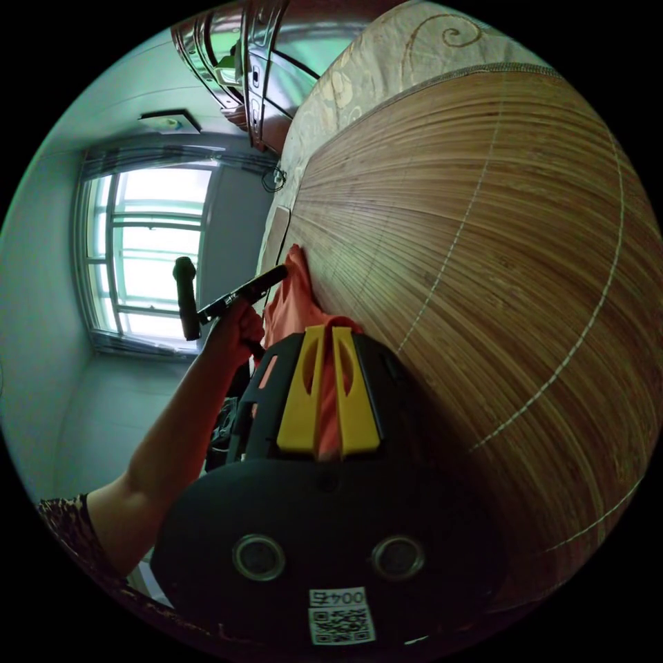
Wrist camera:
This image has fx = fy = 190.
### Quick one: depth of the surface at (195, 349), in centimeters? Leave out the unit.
237.1

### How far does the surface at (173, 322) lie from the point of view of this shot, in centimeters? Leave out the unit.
211.7

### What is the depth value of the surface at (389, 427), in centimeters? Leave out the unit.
6.4

